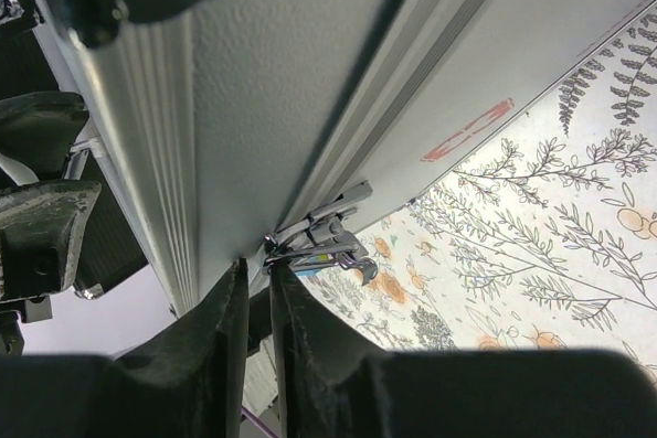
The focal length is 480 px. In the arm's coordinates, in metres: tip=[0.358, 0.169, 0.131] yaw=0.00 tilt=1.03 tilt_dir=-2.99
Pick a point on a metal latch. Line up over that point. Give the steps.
Metal latch: at (316, 244)
Going straight down, the gripper lands at: (556, 105)
Offset right in the picture ≈ 0.004 m
Offset up in the picture ≈ 0.008 m, ignoring height (the point only appears below the landing spot because of the viewpoint)
Picture right, in the arm's axes = (cos(yaw), sin(yaw)) = (cos(0.00), sin(0.00)) = (1.000, 0.000)
Picture up, in the arm's axes = (-sin(yaw), cos(yaw)) = (0.000, 1.000)
Move = offset right · picture right + offset up · picture up = 0.004 · (1.000, 0.000) + 0.008 · (0.000, 1.000) = (0.004, 0.008) m
New position = tip + move = (0.358, 0.169) + (0.004, 0.008) = (0.362, 0.177) m
Length of the move = √(0.004² + 0.008²) = 0.009 m
Lined up to begin with (within 0.02 m)? 0.009 < 0.02, so yes
